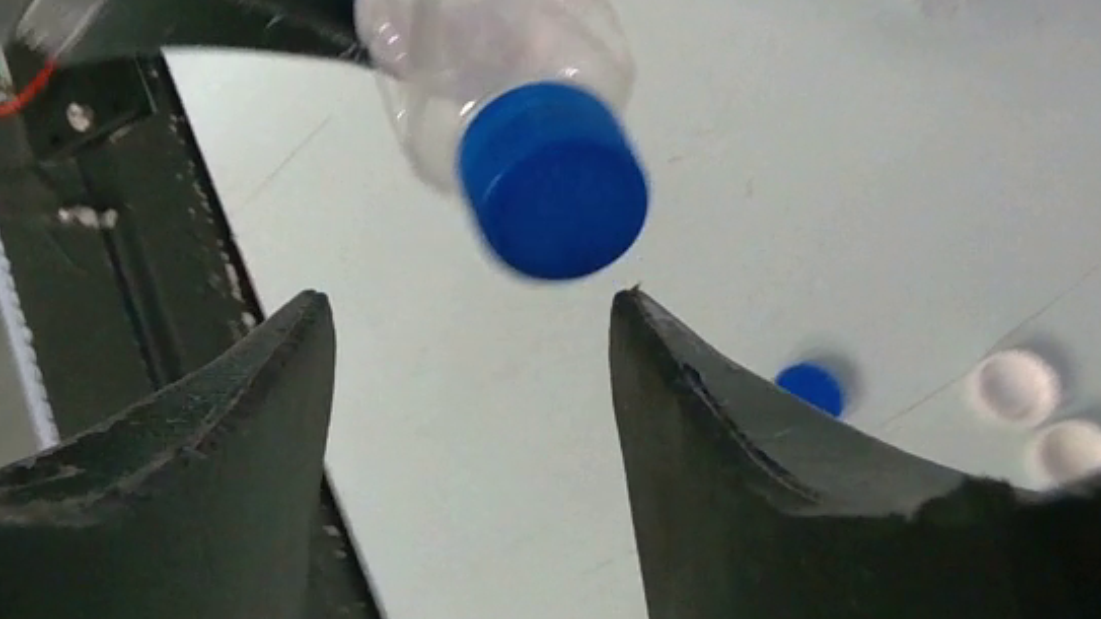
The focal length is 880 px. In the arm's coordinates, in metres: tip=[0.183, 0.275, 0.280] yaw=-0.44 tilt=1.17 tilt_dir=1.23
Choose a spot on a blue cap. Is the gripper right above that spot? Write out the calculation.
Blue cap: at (552, 177)
Spot straight below the gripper: (603, 394)
Offset right in the image: about 0.016 m, ignoring height (the point only appears left of the landing spot because of the viewpoint)
Offset up in the image: about 0.017 m
Image right, in the arm's axes = (cos(yaw), sin(yaw)) = (cos(-0.44), sin(-0.44)) = (0.905, -0.426)
Image up, in the arm's axes = (-sin(yaw), cos(yaw)) = (0.426, 0.905)
Move = offset right * image right + offset up * image up = 0.016 * (0.905, -0.426) + 0.017 * (0.426, 0.905) = (0.022, 0.009) m
New position = tip + move = (0.183, 0.275) + (0.022, 0.009) = (0.205, 0.284) m
Length of the move = sqrt(0.022^2 + 0.009^2) = 0.024 m
Lined up (within 0.02 m)? 0.024 >= 0.02, so no
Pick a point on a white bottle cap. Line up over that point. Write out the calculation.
White bottle cap: at (1012, 380)
Spot straight below the gripper: (603, 394)
Offset right in the image: about 0.175 m
Offset up in the image: about 0.003 m
Image right, in the arm's axes = (cos(yaw), sin(yaw)) = (cos(-0.44), sin(-0.44)) = (0.905, -0.426)
Image up, in the arm's axes = (-sin(yaw), cos(yaw)) = (0.426, 0.905)
Move = offset right * image right + offset up * image up = 0.175 * (0.905, -0.426) + 0.003 * (0.426, 0.905) = (0.160, -0.072) m
New position = tip + move = (0.183, 0.275) + (0.160, -0.072) = (0.343, 0.203) m
Length of the move = sqrt(0.160^2 + (-0.072)^2) = 0.175 m
Lined up to begin with (within 0.02 m)? 0.175 >= 0.02, so no
